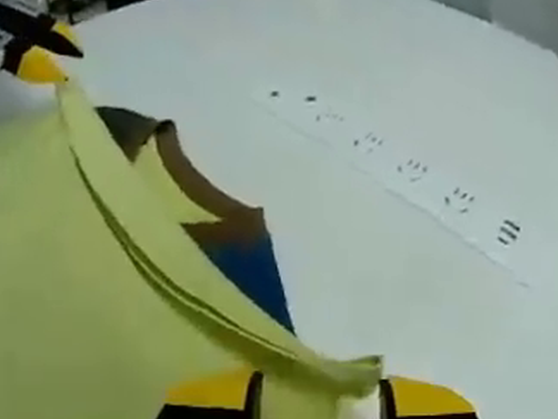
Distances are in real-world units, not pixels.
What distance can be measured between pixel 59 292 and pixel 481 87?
452 mm

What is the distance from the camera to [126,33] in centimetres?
45.7

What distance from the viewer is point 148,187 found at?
23.0 cm

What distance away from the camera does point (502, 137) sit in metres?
0.29

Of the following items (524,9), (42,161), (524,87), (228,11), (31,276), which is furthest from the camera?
(524,9)

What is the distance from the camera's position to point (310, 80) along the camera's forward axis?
0.34m

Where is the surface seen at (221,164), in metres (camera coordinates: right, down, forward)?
(-0.041, -0.031, 0.254)

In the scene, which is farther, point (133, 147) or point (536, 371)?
point (133, 147)

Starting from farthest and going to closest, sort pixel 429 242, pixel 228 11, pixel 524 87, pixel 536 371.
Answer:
pixel 228 11
pixel 524 87
pixel 429 242
pixel 536 371

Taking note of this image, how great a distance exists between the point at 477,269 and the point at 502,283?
1.8 cm

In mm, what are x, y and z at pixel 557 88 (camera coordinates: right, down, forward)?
(408, -182, 403)

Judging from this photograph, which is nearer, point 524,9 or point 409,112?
point 409,112

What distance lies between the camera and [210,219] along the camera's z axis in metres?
0.21

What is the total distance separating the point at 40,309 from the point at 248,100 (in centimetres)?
23.7

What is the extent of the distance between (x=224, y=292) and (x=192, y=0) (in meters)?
0.59

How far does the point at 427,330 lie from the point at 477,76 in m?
0.36

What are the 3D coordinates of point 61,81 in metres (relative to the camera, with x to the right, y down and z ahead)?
(-0.205, -0.116, 0.280)

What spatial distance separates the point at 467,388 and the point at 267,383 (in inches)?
3.84

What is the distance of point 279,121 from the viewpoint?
0.29 m

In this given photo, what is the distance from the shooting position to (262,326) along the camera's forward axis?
0.16m

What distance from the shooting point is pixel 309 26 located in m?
0.46

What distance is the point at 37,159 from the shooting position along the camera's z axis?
242 millimetres
